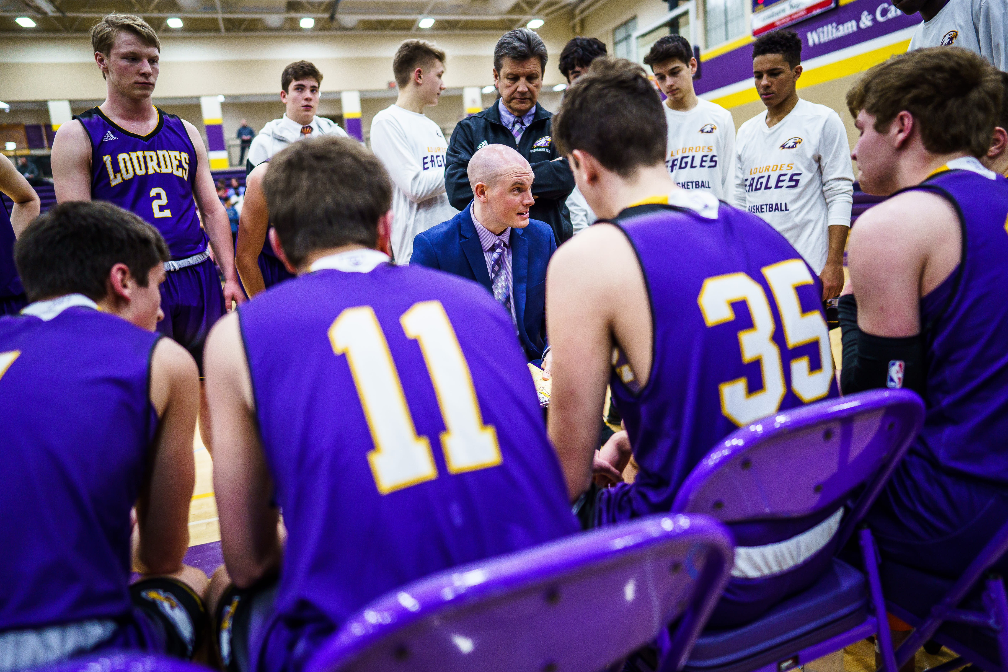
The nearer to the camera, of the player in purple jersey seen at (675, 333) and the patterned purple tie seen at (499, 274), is the player in purple jersey.
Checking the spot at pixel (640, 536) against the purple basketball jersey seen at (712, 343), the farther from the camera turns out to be the purple basketball jersey seen at (712, 343).
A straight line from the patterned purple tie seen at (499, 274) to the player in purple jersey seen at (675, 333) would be 1.287 m long.
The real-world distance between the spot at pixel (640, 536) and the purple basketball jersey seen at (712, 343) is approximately 0.441 m.
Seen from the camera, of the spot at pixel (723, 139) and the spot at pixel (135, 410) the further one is the spot at pixel (723, 139).
